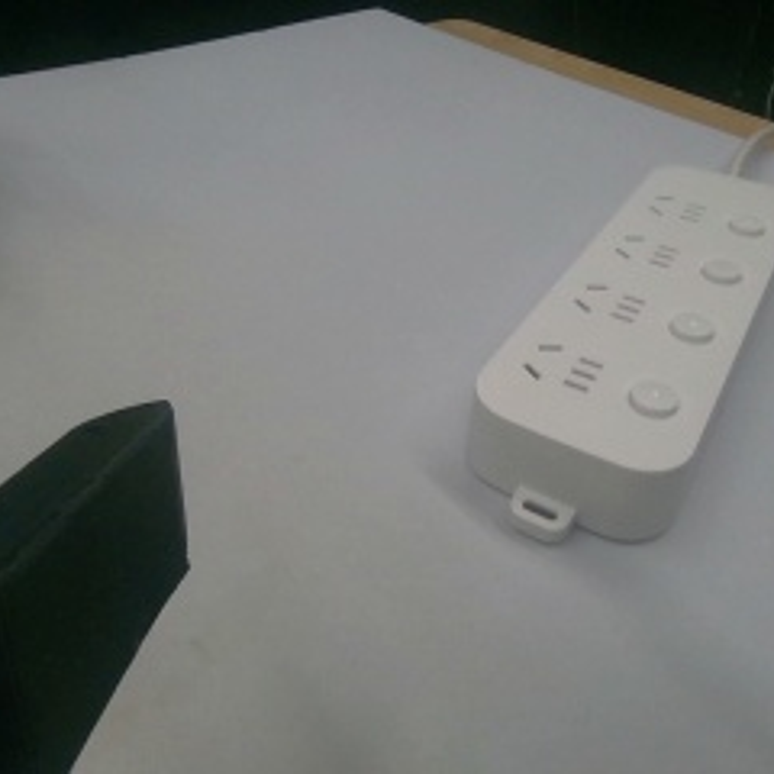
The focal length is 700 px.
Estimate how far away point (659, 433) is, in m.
0.197
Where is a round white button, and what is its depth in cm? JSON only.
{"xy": [653, 398], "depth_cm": 20.6}
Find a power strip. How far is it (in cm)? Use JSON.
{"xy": [601, 378], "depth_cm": 21.4}
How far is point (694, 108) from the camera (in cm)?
48.6
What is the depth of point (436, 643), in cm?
18.3
